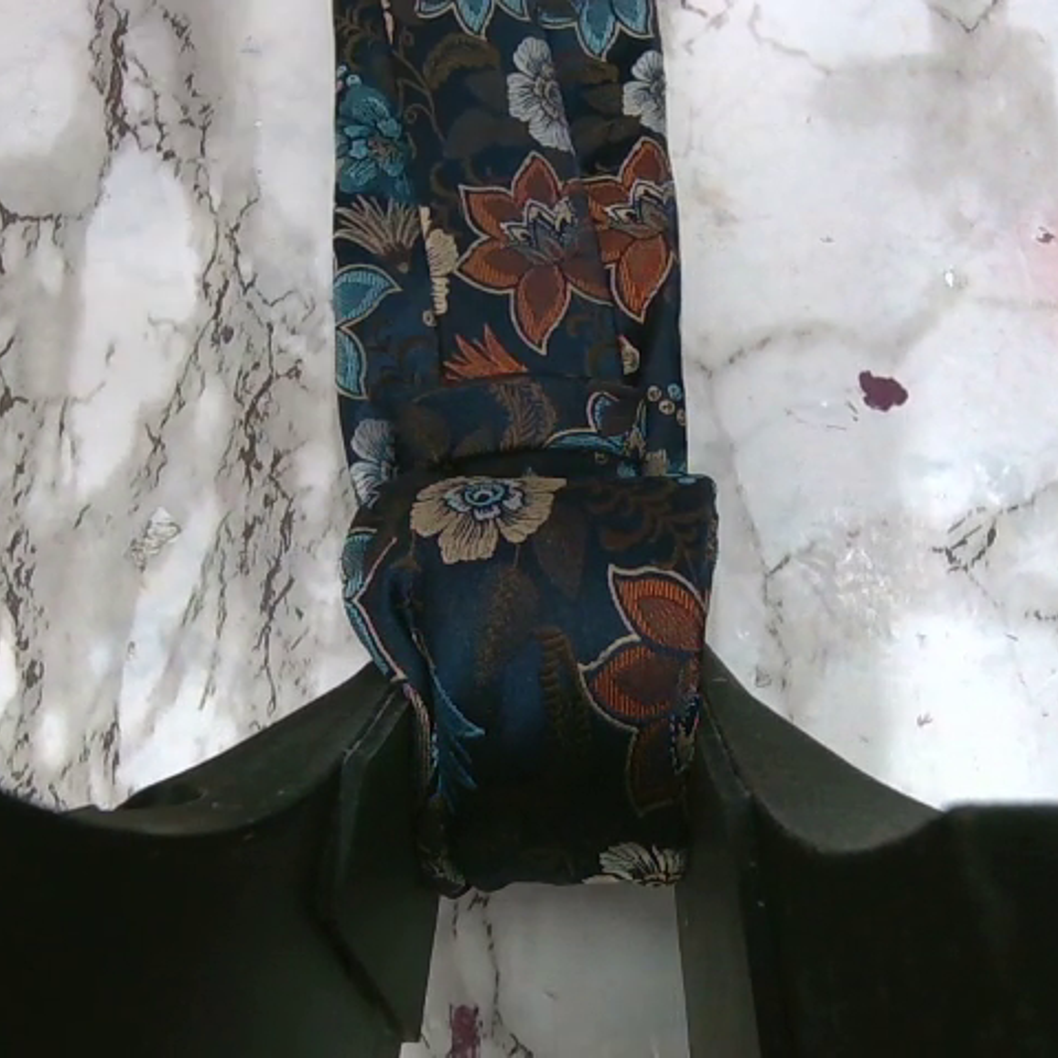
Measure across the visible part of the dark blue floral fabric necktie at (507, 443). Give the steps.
Real span ≈ 6.0 cm
Edges: (347, 448), (684, 438)
Apparent span = √((684 - 347)² + (448 - 438)²) = 337 px
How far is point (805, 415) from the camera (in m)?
0.166
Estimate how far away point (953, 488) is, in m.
0.163
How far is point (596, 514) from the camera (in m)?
0.108
